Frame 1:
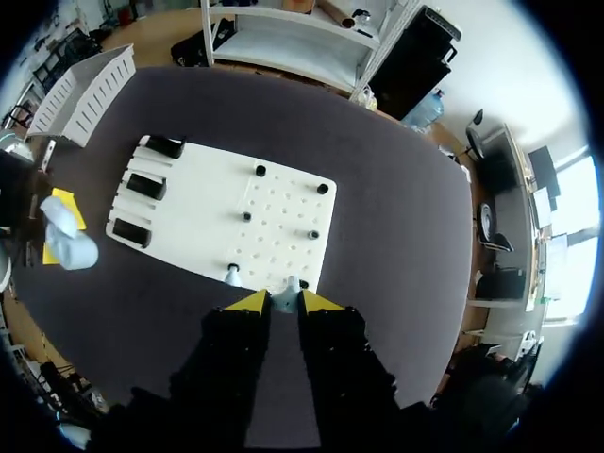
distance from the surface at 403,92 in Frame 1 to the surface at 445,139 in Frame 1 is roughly 82.4cm
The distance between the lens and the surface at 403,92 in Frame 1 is 110.0cm.
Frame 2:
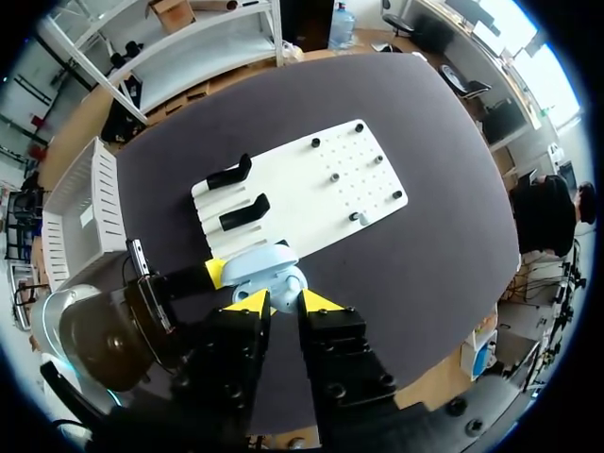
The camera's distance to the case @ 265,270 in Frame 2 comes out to 10.9cm.
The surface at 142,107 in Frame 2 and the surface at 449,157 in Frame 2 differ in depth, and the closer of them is the surface at 449,157 in Frame 2.
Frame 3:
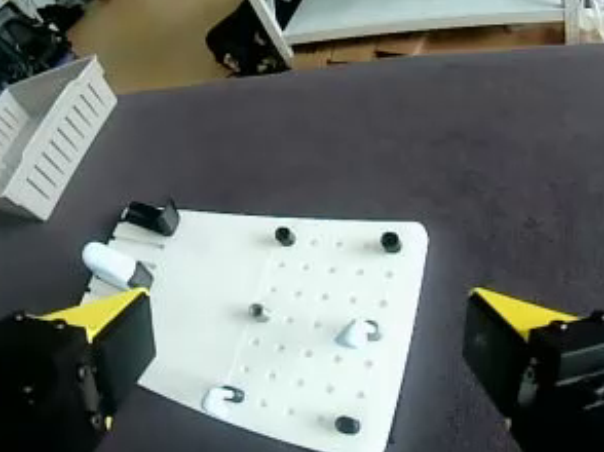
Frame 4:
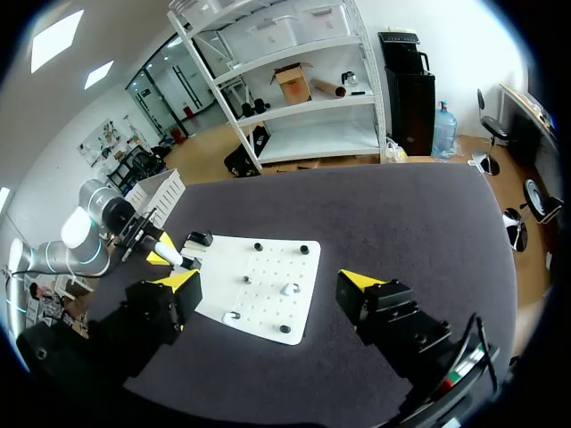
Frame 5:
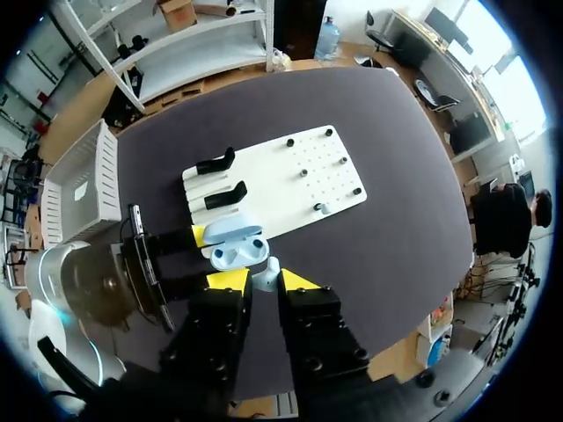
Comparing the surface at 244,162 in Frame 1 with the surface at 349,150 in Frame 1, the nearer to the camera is the surface at 244,162 in Frame 1.
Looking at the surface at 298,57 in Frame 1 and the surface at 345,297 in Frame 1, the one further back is the surface at 298,57 in Frame 1.
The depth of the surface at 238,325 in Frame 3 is 30.4cm.
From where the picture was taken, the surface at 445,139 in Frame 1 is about 145.1cm away.
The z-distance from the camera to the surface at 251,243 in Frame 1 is 22.7cm.
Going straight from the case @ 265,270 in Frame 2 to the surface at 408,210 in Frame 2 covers 26.2cm.
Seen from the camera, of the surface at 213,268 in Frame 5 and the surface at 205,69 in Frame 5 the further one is the surface at 205,69 in Frame 5.
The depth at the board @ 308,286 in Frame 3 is 29.9cm.
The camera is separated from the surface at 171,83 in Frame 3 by 207.8cm.
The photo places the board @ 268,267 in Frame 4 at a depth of 28.7cm.
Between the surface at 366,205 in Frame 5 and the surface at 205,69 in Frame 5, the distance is 148.2cm.
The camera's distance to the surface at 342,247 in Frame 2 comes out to 26.8cm.
